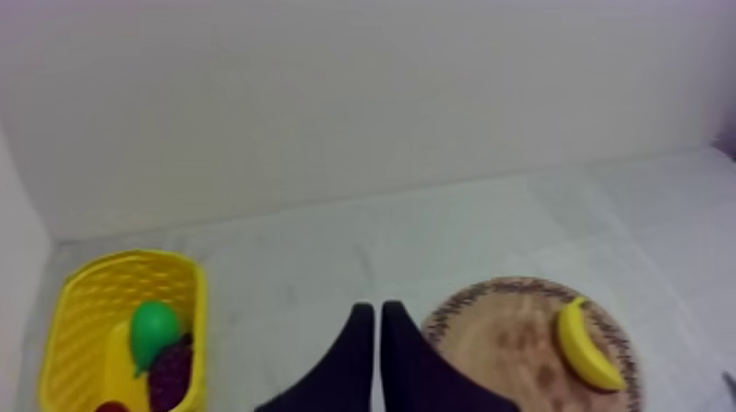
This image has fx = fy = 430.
In terms of distance to the camera, between the surface at (698, 126) and the surface at (20, 292) the larger belongs to the surface at (698, 126).
Comparing the surface at (710, 250) and the surface at (678, 105), the smaller distance from the camera belongs to the surface at (710, 250).
The camera's distance to the surface at (121, 250) comes out to sixty-two centimetres.
The distance from the surface at (558, 255) to the surface at (232, 140) is fifty-two centimetres.
The real-world distance between the surface at (698, 126) and the surface at (121, 250) is approximately one hundred twenty-eight centimetres.
